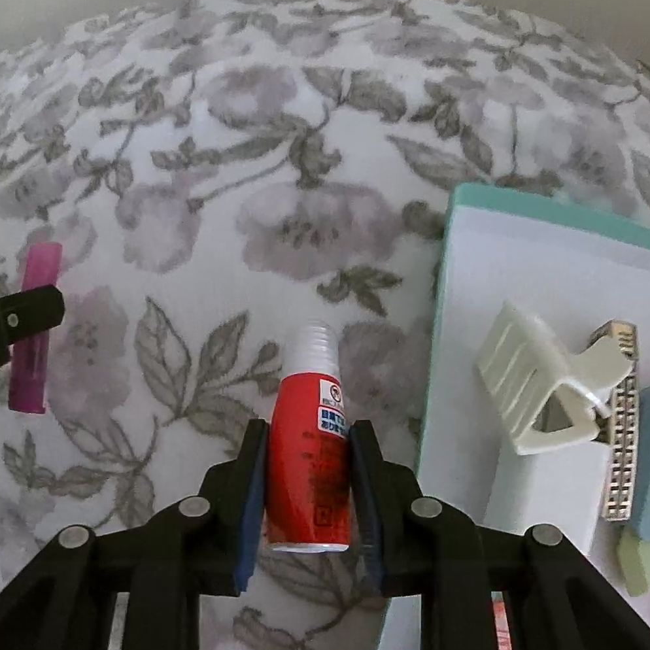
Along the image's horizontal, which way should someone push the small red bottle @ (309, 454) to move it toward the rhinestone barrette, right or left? right
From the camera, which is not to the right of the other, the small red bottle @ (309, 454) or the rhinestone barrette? the small red bottle
